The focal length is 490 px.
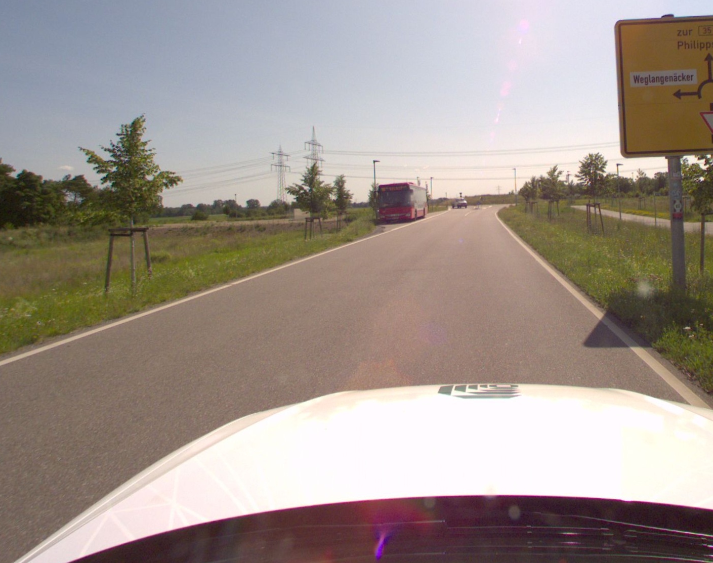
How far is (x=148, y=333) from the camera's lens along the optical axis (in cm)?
677

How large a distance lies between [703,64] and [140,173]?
38.6 feet

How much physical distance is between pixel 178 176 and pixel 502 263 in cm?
784

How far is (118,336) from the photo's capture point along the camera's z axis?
6.80 meters

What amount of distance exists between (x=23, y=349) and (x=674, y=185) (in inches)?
462

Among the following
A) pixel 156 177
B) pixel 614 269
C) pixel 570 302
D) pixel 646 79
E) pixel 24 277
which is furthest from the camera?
pixel 24 277

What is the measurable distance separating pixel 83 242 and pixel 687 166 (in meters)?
72.1

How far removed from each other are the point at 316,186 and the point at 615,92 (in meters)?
17.7

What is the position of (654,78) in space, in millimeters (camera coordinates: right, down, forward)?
(5175, -3434, 7285)

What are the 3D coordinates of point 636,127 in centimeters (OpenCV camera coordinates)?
(487, -258, 748)

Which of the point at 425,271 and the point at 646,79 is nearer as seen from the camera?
the point at 646,79

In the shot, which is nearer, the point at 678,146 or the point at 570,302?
the point at 570,302

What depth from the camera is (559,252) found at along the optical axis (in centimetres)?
1136

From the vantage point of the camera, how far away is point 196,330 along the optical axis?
22.2 feet

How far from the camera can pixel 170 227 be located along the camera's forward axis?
78.1 m

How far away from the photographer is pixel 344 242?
20.3 m

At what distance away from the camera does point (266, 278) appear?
10.8m

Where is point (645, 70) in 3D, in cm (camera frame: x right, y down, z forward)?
(499, -356, 727)

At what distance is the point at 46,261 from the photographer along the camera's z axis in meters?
39.2

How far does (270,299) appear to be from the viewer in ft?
27.7

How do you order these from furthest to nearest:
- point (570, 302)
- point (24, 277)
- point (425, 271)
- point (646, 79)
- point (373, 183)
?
point (373, 183) → point (24, 277) → point (425, 271) → point (646, 79) → point (570, 302)

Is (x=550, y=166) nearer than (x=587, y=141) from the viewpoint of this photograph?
No

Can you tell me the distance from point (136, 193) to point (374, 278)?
19.7 feet
